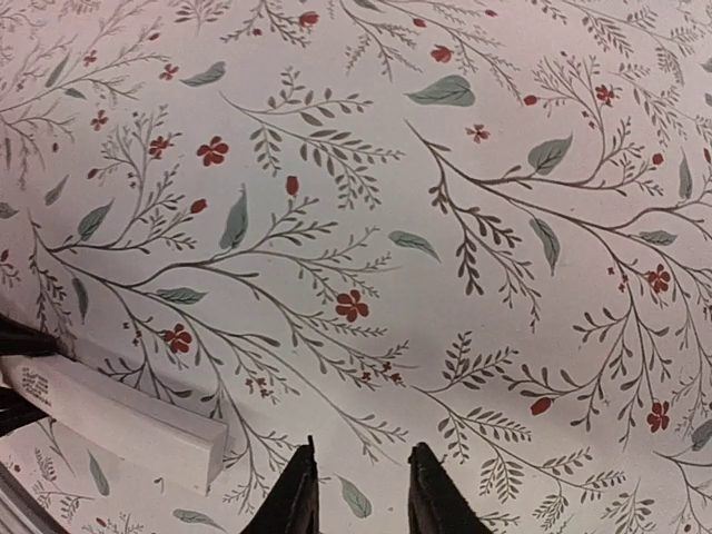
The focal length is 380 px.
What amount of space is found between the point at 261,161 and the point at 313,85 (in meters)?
0.048

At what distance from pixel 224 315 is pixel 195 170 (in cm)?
7.5

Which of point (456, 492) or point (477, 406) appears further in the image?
point (477, 406)

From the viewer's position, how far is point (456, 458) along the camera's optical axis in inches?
6.19

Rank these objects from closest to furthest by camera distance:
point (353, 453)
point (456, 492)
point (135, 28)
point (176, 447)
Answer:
point (456, 492)
point (176, 447)
point (353, 453)
point (135, 28)

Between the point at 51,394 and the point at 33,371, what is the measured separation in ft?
0.056

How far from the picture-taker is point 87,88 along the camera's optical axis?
19.1cm

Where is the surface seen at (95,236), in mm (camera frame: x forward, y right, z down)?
(180, -149, -16)

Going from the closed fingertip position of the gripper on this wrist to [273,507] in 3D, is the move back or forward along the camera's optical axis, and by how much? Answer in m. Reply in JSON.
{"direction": "back", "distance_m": 0.026}

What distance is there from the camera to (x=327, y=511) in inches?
6.23

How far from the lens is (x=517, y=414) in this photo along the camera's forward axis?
157mm

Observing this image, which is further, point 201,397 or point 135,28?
point 135,28

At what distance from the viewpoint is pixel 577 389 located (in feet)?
0.512

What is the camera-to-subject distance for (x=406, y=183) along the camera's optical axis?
171 millimetres

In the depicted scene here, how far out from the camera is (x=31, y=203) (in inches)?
7.34

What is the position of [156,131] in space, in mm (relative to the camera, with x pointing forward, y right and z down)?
(183, -112, -74)

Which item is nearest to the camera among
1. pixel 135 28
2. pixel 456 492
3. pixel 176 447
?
pixel 456 492

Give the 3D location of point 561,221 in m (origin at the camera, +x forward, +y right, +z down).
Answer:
(0.164, 0.098, -0.020)

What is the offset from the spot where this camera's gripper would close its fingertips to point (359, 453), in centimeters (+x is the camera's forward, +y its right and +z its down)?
(6.7, 0.0, 3.5)

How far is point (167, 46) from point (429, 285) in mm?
210

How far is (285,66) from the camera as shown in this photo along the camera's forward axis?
7.13 inches

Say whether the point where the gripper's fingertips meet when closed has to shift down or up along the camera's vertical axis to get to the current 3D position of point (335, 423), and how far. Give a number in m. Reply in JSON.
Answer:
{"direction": "down", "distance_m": 0.020}

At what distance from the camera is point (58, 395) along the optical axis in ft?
0.487

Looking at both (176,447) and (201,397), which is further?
(201,397)

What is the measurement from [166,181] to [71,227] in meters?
0.073

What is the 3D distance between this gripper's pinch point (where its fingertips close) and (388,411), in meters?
0.071

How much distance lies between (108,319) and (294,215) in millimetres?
119
